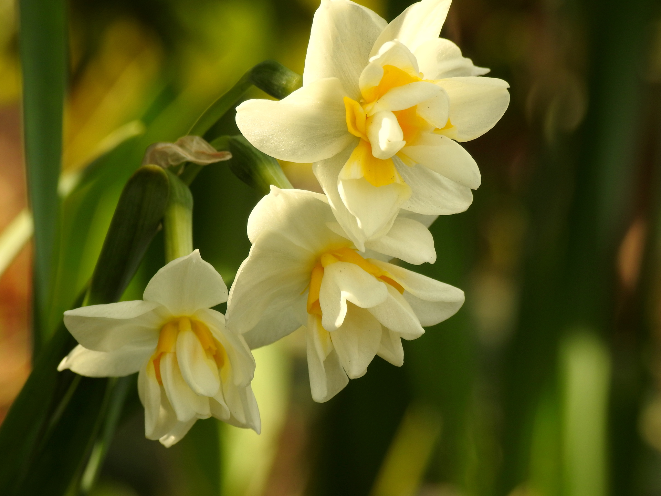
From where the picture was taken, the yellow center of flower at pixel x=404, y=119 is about 13.9 cm away.
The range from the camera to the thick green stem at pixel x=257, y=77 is 14.6 cm.
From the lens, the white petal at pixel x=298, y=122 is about 13.3 cm away.
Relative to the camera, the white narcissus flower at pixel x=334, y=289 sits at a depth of 13.9 cm.
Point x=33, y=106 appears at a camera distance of 17.3 cm.
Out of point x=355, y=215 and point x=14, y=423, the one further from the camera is point x=14, y=423.
